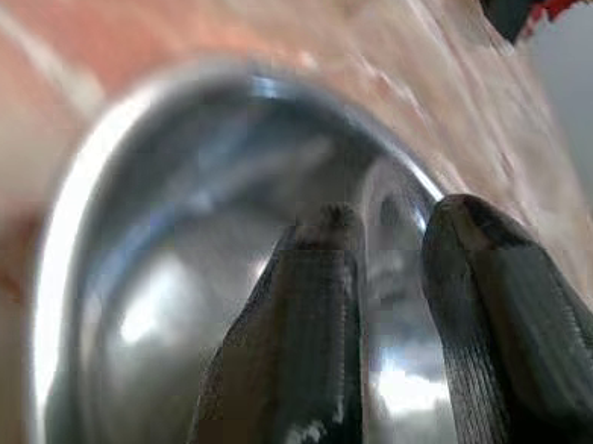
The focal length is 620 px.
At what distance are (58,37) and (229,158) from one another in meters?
0.070

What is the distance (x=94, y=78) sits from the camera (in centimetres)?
19.3

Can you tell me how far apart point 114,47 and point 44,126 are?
0.050 m

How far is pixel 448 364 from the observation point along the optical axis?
0.092 metres

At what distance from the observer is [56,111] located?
0.576 feet

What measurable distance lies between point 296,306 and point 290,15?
0.274m

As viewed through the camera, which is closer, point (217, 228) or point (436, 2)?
point (217, 228)

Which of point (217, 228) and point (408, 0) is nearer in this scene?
point (217, 228)

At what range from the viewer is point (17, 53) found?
178 mm

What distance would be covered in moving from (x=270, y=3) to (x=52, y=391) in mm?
238

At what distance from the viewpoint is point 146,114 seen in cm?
15.5

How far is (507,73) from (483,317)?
2.042 feet

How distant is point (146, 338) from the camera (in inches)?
5.81

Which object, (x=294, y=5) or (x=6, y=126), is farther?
(x=294, y=5)

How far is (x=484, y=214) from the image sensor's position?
87 millimetres

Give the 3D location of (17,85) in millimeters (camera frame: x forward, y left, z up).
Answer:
(172, 76, 38)

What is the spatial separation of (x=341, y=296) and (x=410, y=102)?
32.7 cm

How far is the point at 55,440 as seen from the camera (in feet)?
0.369

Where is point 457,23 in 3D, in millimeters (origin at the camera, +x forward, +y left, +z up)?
(574, -156, 192)

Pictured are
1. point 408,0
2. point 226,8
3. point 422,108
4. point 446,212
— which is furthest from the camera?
point 408,0

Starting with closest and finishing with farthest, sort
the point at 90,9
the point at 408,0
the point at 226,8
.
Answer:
the point at 90,9
the point at 226,8
the point at 408,0

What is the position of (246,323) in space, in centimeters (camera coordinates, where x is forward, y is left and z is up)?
(7.0, 0.5, -1.1)

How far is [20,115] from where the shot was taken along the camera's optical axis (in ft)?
0.550
